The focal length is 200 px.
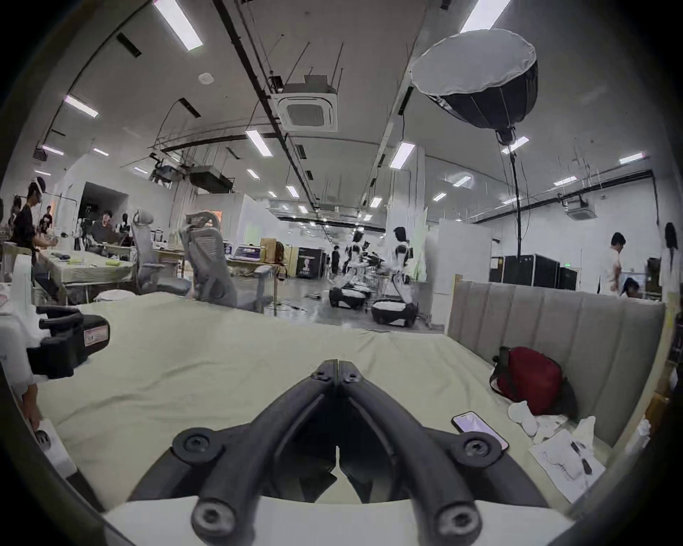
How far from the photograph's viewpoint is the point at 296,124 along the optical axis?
9.388ft

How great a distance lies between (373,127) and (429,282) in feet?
14.561

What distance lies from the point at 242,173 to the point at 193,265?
710.4cm

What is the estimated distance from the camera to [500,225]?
5.963 m

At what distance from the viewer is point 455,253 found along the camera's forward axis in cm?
280.5

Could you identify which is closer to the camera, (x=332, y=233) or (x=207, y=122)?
(x=207, y=122)

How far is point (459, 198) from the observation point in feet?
20.933

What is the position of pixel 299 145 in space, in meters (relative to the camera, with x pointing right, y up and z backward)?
(-1.418, 4.331, -5.903)

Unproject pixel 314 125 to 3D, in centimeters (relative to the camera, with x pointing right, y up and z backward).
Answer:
(-46.6, 255.7, -288.8)

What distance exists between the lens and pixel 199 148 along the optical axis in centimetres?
505.0

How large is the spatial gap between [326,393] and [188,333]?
81.7cm

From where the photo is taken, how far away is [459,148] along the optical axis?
465.8cm

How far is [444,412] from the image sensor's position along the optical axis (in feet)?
1.291

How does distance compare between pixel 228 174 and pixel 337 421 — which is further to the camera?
pixel 228 174

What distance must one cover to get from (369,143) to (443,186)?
117.63 inches

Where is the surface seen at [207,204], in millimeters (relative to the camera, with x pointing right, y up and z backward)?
(-4936, 2526, -6118)

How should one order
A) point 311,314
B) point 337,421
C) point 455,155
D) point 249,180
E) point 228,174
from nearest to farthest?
point 337,421, point 311,314, point 455,155, point 228,174, point 249,180

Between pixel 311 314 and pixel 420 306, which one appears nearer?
pixel 311 314

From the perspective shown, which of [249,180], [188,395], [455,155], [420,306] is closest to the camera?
[188,395]

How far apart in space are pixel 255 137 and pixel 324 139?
2.754 meters

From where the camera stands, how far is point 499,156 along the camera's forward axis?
4.262 meters

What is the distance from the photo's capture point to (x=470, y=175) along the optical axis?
18.874 feet

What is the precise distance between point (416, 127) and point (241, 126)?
179.99 inches
